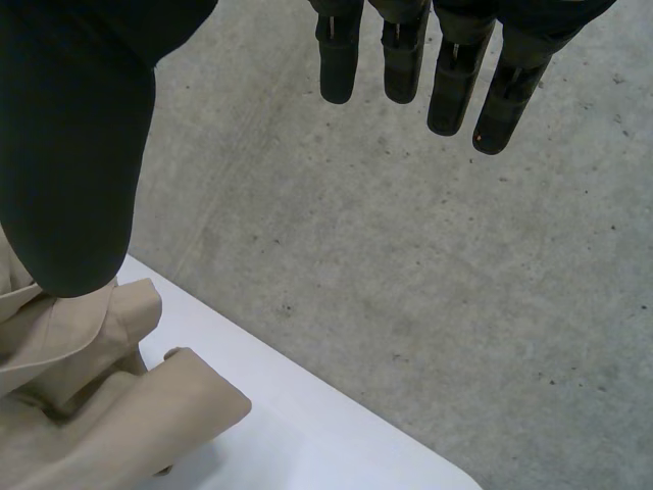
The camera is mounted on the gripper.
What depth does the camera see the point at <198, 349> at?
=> About 0.588 metres.
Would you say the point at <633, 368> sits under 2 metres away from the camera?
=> Yes.
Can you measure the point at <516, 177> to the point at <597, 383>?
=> About 0.356 metres.
